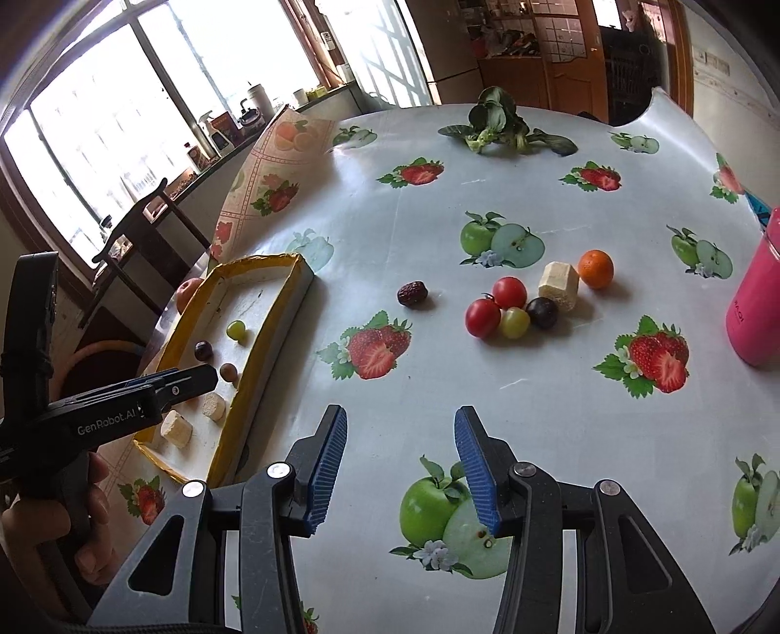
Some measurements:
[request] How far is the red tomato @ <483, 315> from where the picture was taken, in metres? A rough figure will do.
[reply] Estimated at 0.24 m.
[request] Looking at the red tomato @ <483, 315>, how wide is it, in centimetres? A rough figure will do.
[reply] Probably around 3 cm.
